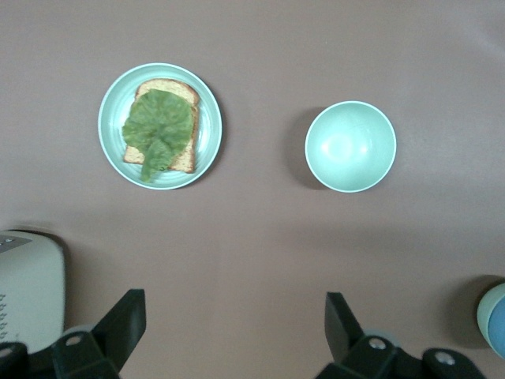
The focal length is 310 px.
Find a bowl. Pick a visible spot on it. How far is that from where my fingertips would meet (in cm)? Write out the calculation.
Where the fingertips would meet: pixel (235, 308), depth ≈ 16.4 cm
Bowl: pixel (351, 138), depth ≈ 49.5 cm
Ahead = object depth - fingertip depth = 49.5 - 16.4 = 33.1 cm
Right of the fingertips ≈ 16.7 cm
Down from the fingertips ≈ -15.0 cm
Straight-line distance = √(ahead² + right² + down²) = √(33.1² + 16.7² + (-15.0)²) = 40.0 cm
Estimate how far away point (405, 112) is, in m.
0.499
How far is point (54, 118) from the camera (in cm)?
51.2
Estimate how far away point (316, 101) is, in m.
0.500
